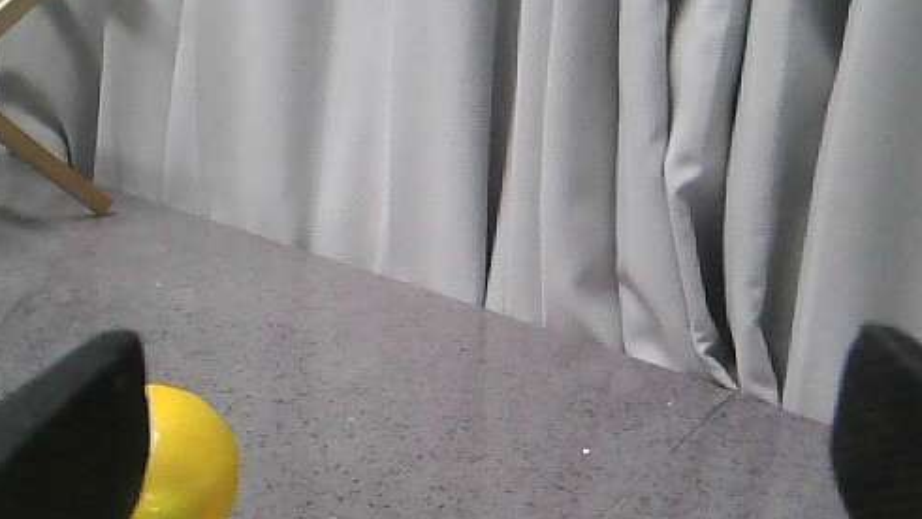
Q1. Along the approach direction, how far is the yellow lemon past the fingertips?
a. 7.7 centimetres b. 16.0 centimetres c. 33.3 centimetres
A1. b

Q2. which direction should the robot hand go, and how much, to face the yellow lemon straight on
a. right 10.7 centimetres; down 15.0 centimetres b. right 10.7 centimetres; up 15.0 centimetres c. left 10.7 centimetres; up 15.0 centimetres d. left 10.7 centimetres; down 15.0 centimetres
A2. d

